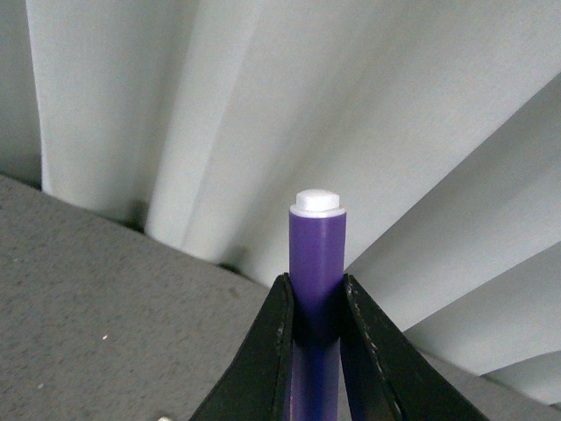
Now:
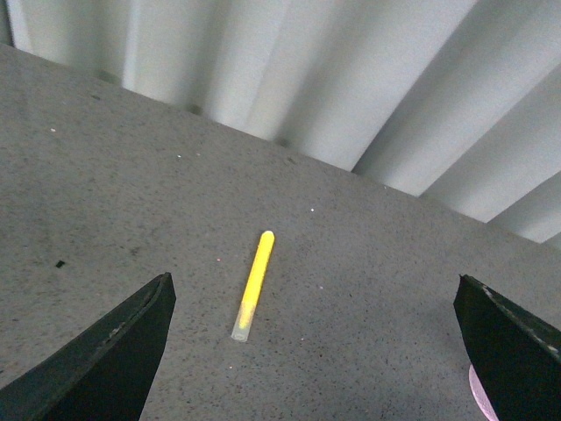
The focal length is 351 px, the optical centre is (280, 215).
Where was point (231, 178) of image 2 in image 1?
[143, 324]
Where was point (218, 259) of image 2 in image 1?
out of view
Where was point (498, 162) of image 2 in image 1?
[500, 314]
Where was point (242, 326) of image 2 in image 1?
out of view
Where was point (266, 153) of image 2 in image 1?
[203, 280]
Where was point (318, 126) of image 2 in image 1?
[271, 253]
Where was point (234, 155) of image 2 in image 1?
[158, 286]
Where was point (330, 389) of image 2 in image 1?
out of view
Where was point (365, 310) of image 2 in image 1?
out of view
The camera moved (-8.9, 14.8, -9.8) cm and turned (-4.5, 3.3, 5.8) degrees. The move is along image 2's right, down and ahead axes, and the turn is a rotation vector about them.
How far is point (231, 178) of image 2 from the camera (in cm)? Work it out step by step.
Same point in image 1: (143, 324)
Lens distortion: small
Without the rotation = (143, 324) rotated by (4.5, -3.3, -5.8) degrees = (133, 311)
Disparity in y = 311 - 178 = 133 px
Pixels from centre = 311 - 215 = 96 px
Depth = (focal length × move down - pixels from centre × move ahead) / disparity = (351 × 14.8 - 96 × (-9.8)) / 133 = (5194.8 - (-940.8)) / 133 = 6135.6 / 133 = 46.1 cm
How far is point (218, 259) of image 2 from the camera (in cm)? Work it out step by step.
Same point in image 1: out of view, so can't triangulate
Estimated depth ≈ 37.7 cm
